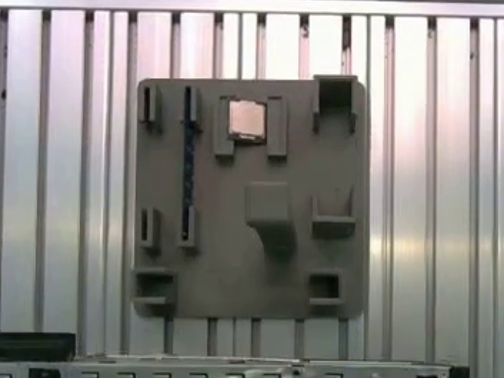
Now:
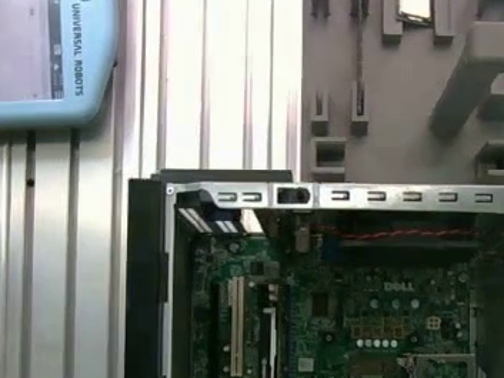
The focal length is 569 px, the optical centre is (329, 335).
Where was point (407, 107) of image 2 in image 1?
[240, 226]
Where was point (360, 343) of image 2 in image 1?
out of view
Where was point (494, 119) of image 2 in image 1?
[329, 237]
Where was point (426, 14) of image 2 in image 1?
[259, 132]
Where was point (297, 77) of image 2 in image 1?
[133, 194]
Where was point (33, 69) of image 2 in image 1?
out of view
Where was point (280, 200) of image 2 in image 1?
out of view
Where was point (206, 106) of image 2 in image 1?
[41, 224]
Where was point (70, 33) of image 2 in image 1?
out of view
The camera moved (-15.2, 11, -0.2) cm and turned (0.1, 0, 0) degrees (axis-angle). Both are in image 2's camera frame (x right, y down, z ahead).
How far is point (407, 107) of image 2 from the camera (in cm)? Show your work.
Match in image 1: (240, 226)
Lens distortion: small
With the camera's turn undone = (240, 226) rotated by (-0.1, 0, 0) degrees = (240, 227)
Shift in x = 240 - 407 = -167 px
Pixels from centre = 240 - 329 = -89 px
Depth = (focal length * move right - pixels from centre * move ahead) / shift = (569 * (-15.2) - (-89) * (-0.2)) / (-167) = (-8648.8 - 17.8) / (-167) = -8666.6 / (-167) = 51.9 cm
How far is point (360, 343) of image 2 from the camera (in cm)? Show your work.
Match in image 1: out of view, so can't triangulate
Estimated depth: about 49.2 cm
